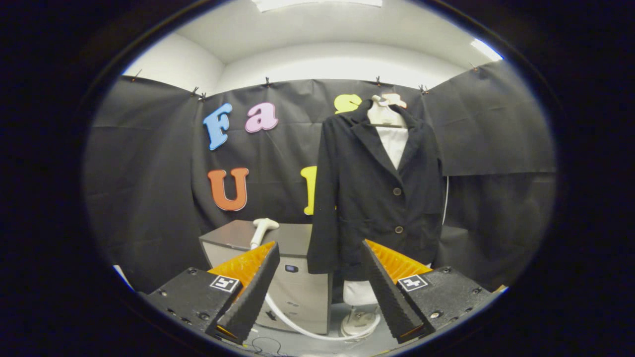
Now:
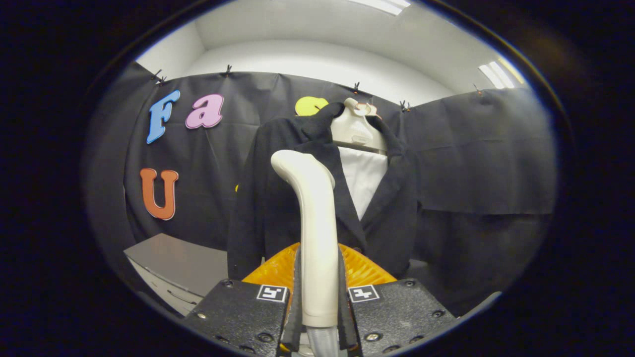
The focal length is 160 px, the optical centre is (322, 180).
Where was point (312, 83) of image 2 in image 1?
[342, 83]
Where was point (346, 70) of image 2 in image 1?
[364, 64]
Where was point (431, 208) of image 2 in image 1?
[460, 173]
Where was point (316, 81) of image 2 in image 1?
[344, 81]
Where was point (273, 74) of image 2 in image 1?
[307, 80]
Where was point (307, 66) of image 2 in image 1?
[332, 69]
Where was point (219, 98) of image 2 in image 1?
[269, 105]
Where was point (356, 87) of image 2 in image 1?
[378, 80]
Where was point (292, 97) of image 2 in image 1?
[330, 97]
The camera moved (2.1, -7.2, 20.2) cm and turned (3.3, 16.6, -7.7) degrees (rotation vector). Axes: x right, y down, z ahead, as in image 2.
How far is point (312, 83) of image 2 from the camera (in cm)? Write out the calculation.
In image 1: (342, 83)
Lens distortion: too large to triangulate
Depth ~ 73.5 cm
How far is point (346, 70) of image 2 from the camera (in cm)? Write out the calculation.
In image 1: (364, 64)
Lens distortion: too large to triangulate
Depth ~ 80.6 cm
